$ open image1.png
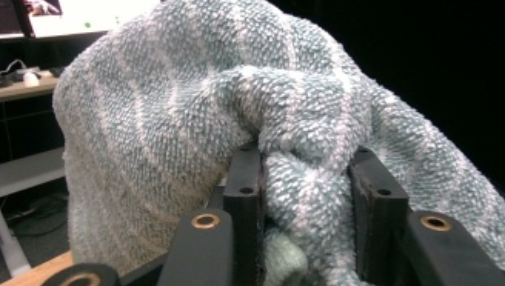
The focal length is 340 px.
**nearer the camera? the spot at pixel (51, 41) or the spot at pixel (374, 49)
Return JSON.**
{"answer": "spot at pixel (374, 49)"}

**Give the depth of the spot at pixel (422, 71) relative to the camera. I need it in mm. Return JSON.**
{"answer_mm": 1062}

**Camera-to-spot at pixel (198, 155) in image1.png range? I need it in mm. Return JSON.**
{"answer_mm": 99}

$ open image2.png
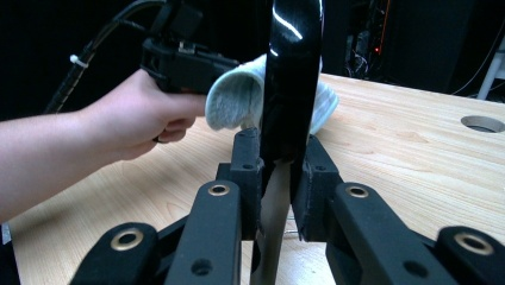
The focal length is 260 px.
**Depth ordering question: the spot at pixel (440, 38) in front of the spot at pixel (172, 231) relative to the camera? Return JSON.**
{"answer": false}

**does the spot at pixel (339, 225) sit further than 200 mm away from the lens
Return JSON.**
{"answer": false}

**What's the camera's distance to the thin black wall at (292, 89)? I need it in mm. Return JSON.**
{"answer_mm": 74}

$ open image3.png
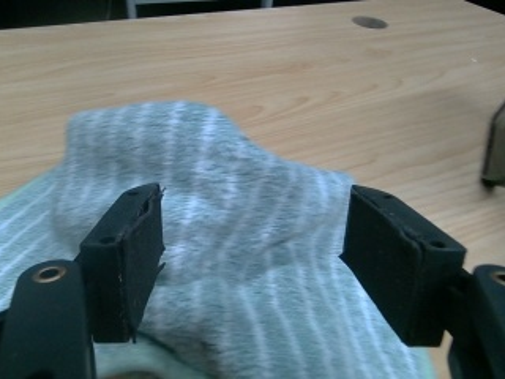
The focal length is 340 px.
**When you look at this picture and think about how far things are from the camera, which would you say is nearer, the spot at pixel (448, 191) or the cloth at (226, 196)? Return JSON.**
{"answer": "cloth at (226, 196)"}

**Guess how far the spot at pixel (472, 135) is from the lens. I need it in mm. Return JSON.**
{"answer_mm": 310}

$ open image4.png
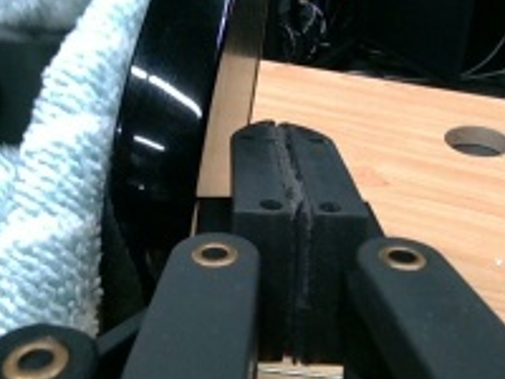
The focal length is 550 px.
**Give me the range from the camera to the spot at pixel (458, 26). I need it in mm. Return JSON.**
{"answer_mm": 1579}

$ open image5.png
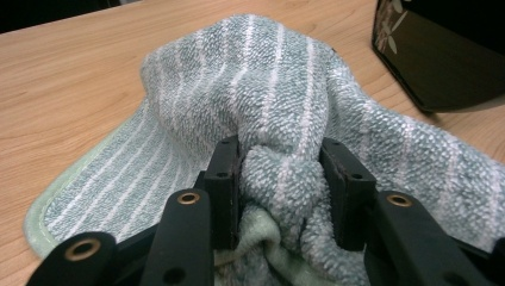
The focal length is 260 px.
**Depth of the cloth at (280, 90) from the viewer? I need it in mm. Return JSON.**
{"answer_mm": 91}

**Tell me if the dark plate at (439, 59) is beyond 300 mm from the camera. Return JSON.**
{"answer": false}

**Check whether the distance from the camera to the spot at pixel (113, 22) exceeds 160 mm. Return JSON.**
{"answer": true}

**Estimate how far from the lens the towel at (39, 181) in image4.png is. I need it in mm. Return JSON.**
{"answer_mm": 89}

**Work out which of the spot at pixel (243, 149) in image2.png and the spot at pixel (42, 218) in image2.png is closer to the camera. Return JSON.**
{"answer": "spot at pixel (243, 149) in image2.png"}

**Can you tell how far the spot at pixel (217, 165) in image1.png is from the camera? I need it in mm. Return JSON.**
{"answer_mm": 100}

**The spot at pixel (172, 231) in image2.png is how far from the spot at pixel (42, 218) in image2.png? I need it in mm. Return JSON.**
{"answer_mm": 321}

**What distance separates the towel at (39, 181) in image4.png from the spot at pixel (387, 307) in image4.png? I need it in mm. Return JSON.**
{"answer_mm": 58}

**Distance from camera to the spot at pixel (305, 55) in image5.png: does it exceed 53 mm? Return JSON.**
{"answer": true}

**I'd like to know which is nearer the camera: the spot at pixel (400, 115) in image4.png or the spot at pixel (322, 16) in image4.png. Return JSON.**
{"answer": "spot at pixel (400, 115) in image4.png"}

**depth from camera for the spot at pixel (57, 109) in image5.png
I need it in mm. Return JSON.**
{"answer_mm": 205}

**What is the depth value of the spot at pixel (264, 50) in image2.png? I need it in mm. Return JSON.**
{"answer_mm": 1465}

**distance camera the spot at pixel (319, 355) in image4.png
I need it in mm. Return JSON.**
{"answer_mm": 85}

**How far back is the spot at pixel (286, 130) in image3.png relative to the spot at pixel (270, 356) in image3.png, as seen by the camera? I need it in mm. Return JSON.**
{"answer_mm": 139}

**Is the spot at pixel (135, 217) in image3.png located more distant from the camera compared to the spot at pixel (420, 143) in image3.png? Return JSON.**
{"answer": false}

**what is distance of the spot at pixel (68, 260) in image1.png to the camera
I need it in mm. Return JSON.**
{"answer_mm": 438}

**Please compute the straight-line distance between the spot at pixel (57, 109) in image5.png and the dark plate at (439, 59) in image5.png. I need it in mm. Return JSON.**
{"answer_mm": 276}

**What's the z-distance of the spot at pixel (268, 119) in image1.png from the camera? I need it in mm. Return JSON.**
{"answer_mm": 93}

